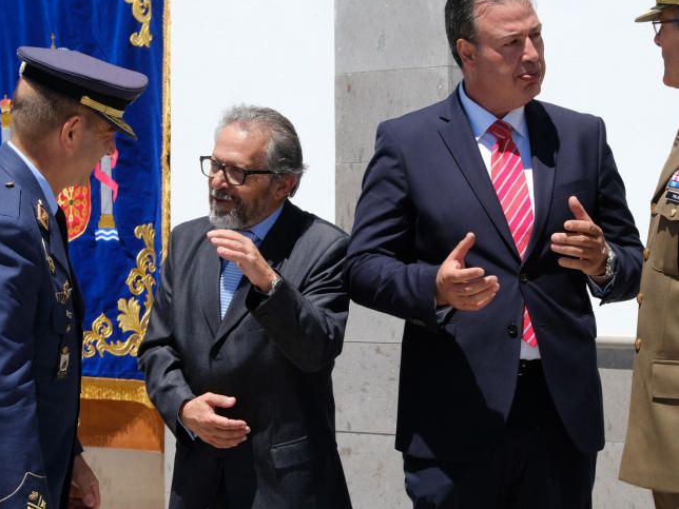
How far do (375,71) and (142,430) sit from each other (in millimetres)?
2287

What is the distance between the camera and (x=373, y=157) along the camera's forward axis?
399 cm

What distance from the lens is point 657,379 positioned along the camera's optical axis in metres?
3.46

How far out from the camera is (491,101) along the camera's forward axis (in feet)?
12.9

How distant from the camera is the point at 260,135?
407 centimetres

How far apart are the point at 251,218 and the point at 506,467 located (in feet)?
3.24

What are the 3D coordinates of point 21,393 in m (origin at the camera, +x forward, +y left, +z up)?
(3.28, 0.69, -0.30)

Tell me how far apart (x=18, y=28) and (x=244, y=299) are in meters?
4.35

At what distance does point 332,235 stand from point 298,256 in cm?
13

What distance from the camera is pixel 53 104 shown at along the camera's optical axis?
11.6 feet

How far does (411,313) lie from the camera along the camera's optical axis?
3697mm

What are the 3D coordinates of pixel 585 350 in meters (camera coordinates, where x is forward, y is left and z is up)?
(3.81, -0.63, -0.25)

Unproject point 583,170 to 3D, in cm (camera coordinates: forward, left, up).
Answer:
(392, -65, 22)

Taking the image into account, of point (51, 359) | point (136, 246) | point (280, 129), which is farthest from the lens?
point (136, 246)

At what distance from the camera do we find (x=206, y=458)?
4020 mm

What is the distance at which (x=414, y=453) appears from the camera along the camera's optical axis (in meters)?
3.81

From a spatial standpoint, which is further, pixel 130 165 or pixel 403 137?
pixel 130 165

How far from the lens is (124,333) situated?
7.44m

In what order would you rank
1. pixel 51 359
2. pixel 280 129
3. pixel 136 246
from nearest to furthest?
pixel 51 359, pixel 280 129, pixel 136 246

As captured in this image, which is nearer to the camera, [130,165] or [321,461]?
[321,461]

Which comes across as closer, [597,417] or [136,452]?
[597,417]

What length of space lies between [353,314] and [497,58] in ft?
8.61

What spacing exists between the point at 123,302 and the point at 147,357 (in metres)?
3.33
